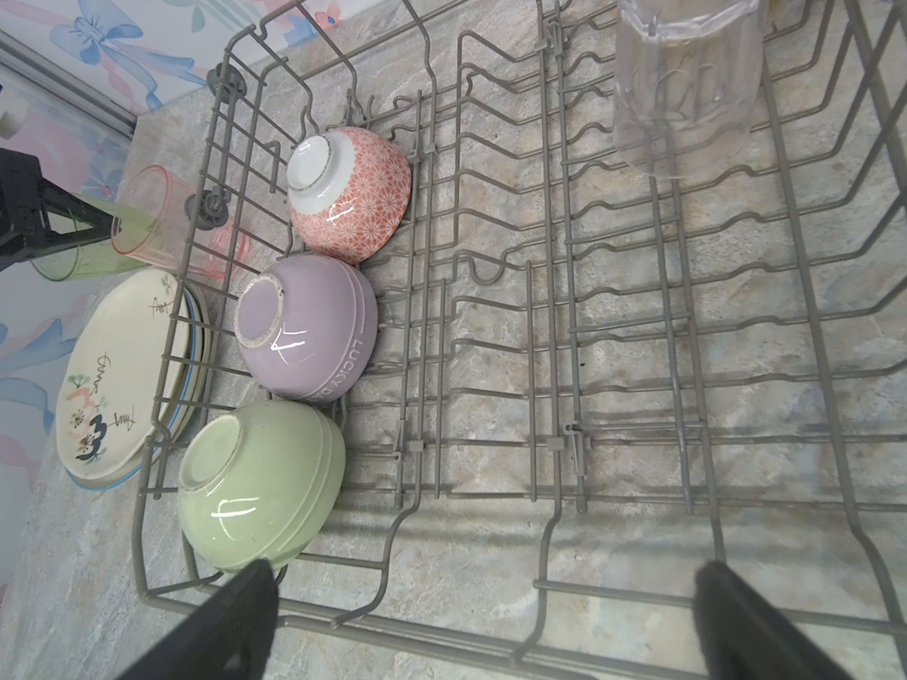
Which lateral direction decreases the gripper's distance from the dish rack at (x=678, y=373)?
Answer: right
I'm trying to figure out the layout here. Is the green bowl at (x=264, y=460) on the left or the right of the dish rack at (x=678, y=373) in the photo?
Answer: left
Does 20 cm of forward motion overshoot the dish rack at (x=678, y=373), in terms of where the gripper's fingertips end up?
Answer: yes
